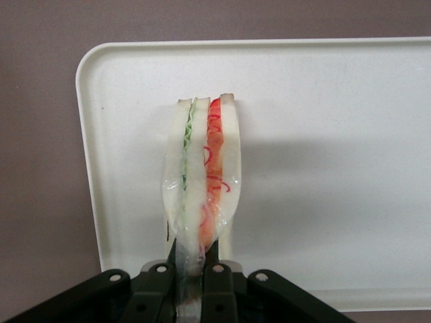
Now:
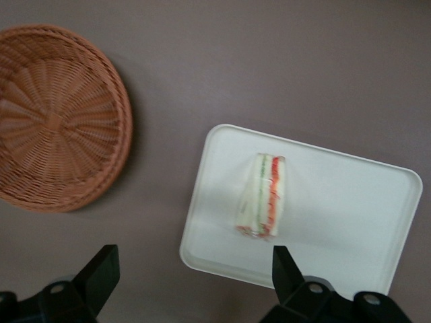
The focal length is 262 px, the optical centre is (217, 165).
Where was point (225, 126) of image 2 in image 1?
[102, 48]
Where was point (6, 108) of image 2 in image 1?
out of view
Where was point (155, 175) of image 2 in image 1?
[14, 178]
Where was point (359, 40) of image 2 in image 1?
out of view
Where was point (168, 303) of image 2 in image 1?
out of view
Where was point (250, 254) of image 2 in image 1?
hidden
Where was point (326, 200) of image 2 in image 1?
[338, 142]
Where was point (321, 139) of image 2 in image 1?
[302, 23]
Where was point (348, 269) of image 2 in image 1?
[398, 250]
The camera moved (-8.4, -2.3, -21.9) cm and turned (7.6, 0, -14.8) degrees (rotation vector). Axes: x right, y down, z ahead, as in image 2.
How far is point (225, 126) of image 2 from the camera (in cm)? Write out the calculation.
In image 1: (102, 48)
Lens distortion: small
Without the rotation = (102, 48) rotated by (-7.6, 0, 14.8) degrees = (136, 64)
Shift in x = 136 − 225 = -89 px
Pixels from centre = 136 − 217 = -81 px
Depth = (focal length × move right − pixels from centre × move ahead) / shift = (262 × (-8.4) − (-81) × (-21.9)) / (-89) = (-2200.8 − 1773.9) / (-89) = -3974.7 / (-89) = 44.7 cm
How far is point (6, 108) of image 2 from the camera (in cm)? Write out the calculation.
In image 1: out of view, so can't triangulate
Estimated depth ≈ 45.0 cm
